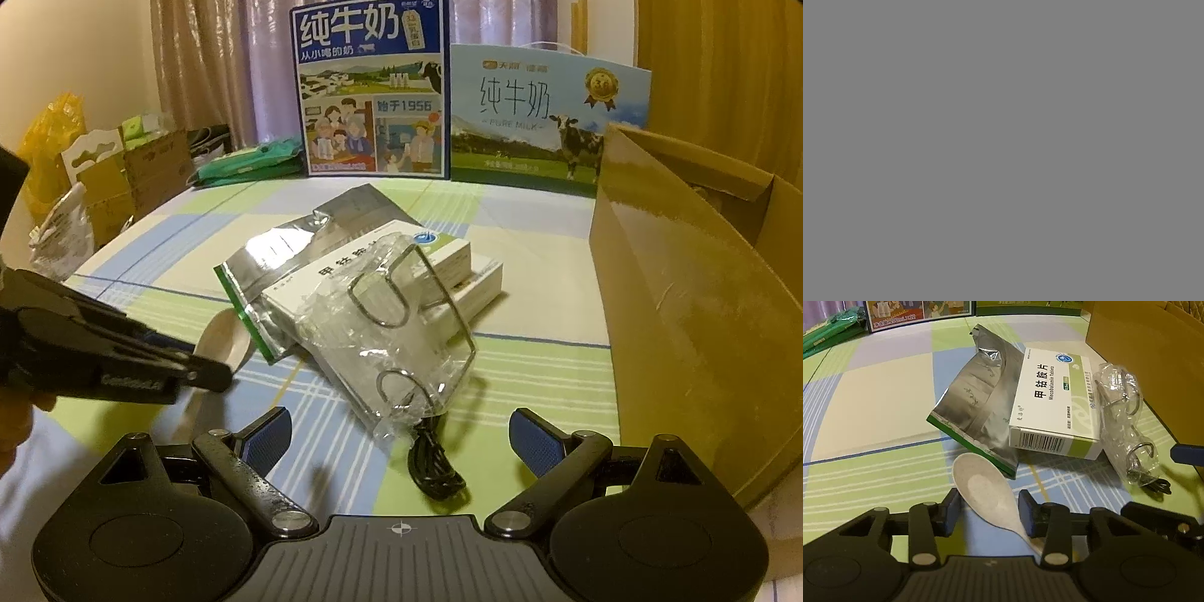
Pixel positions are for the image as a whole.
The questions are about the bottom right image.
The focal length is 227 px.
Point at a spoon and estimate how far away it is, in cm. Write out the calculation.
Location: (986, 488)
Edges: (983, 520), (1012, 491)
Span in the image = √((1012 − 983)² + (520 − 491)²) = 41 px
Real span ≈ 3.0 cm
Depth = focal length × real span ÷ span in the image = 227 × 3.0 ÷ 41 = 16.6 cm
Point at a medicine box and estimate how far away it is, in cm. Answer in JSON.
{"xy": [1053, 403], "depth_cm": 17.0}
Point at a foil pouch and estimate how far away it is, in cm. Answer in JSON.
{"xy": [974, 397], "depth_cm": 17.4}
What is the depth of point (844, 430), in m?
0.21
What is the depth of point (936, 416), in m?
0.16
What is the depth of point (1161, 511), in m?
0.10
